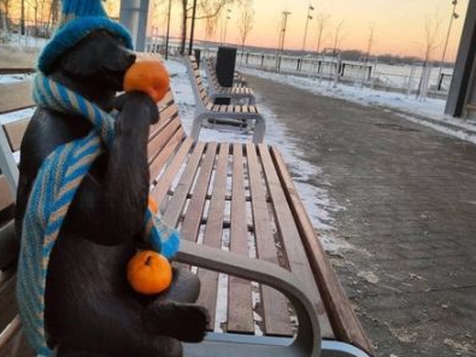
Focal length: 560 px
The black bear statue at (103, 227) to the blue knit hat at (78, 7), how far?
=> 0.310 m
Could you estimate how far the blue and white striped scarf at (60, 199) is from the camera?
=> 0.675 m
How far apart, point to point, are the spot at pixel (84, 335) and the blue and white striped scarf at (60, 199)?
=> 0.190 m
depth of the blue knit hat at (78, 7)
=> 0.769 m
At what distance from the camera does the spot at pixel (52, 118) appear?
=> 0.736 m
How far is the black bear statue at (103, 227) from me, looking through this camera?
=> 0.694 m
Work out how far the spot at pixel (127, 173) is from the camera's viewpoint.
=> 0.680 m
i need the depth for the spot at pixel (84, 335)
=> 0.735 m
